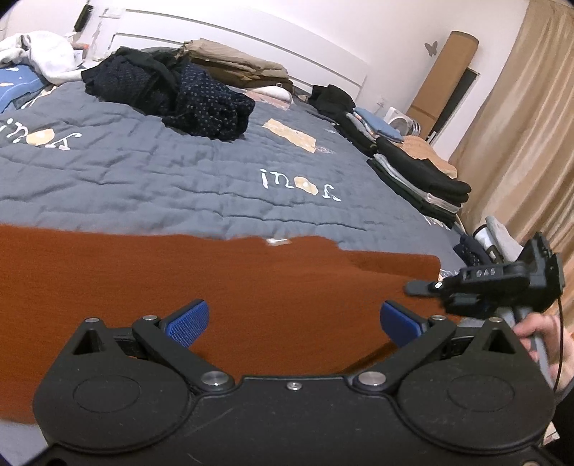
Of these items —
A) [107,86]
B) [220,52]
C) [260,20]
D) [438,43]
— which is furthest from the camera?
[438,43]

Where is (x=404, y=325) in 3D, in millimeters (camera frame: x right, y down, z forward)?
(48, 39, 108)

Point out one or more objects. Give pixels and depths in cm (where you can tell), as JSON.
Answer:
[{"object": "rust-brown garment", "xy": [251, 280]}, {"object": "grey quilted bed", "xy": [179, 179], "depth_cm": 37.2}, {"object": "curtain", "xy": [520, 143]}]

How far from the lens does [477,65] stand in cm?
139.7

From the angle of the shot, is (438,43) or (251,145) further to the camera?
(438,43)

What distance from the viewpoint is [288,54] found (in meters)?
1.403

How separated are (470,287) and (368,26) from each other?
1.972 m

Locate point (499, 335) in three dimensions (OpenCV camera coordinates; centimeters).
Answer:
(7.5, 3.6, 7.3)

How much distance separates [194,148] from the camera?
0.471m

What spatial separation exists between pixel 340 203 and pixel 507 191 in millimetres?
1345

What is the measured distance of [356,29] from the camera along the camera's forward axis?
141.5 centimetres

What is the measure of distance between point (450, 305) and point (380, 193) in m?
0.539

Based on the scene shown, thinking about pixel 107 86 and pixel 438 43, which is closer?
pixel 107 86

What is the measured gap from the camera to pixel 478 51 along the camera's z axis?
4.457ft

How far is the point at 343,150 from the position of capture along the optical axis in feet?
3.278

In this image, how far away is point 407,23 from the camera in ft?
4.725

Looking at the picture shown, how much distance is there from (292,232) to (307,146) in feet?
1.755

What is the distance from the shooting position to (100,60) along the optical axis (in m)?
0.938
